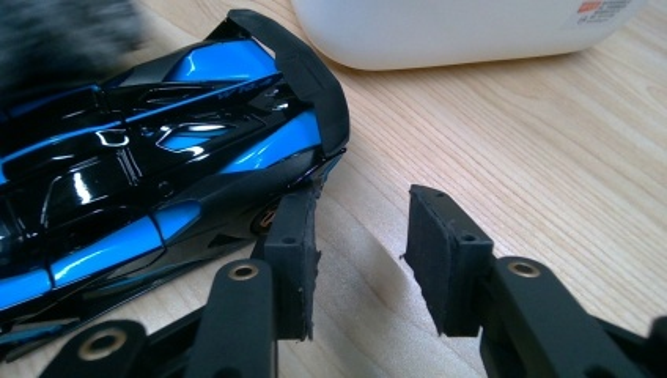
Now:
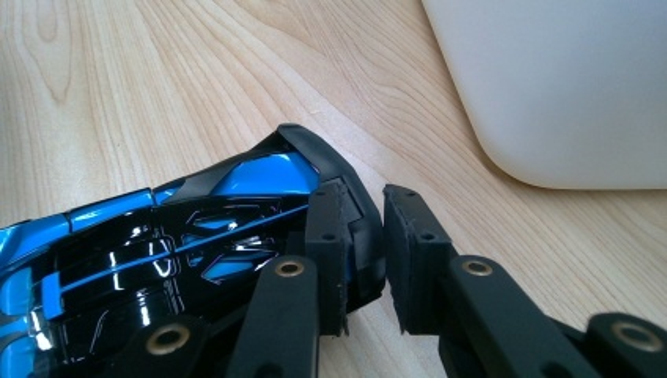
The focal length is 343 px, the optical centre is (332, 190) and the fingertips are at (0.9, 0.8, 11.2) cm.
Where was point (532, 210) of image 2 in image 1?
[397, 96]
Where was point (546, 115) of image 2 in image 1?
out of view
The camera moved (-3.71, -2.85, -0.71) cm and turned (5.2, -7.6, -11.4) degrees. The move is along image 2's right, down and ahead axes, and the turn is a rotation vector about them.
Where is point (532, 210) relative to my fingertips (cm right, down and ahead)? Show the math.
Match in image 1: (397, 96)
Lens distortion: small
With the camera's turn undone = (397, 96) rotated by (-5.2, 7.6, 11.4) degrees = (458, 145)
Disparity in x = 458 - 532 = -74 px
Pixels from centre = 458 - 332 = 126 px
Depth = (focal length * move right - pixels from centre * move ahead) / disparity = (343 * (-3.71) - 126 * (-0.71)) / (-74) = (-1272.53 - (-89.46)) / (-74) = -1183.07 / (-74) = 16.0 cm
Right of the camera = (x - centre x) * depth / focal length = (532 - 332) * 16.0 / 343 = 9.3 cm
Down from the camera = (y - centre y) * depth / focal length = (210 - 190) * 16.0 / 343 = 0.9 cm
Offset = (right, down, depth) - fingertips = (9.3, 0.9, 16.0) - (0.9, 0.8, 11.2) = (8.4, 0.1, 4.8) cm
Would the fingertips close on that exact spot? no
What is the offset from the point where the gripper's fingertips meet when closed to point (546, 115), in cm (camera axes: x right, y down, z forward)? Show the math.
Match in image 1: out of view, so can't triangulate
Estimated depth ≈ 13.7 cm
Right of the camera ≈ 8.7 cm
Down from the camera ≈ -3.0 cm
Offset = (right, down, depth) - fingertips = (8.7, -3.0, 13.7) - (0.9, 0.8, 11.2) = (7.8, -3.8, 2.5) cm
Would the fingertips close on that exact spot? no
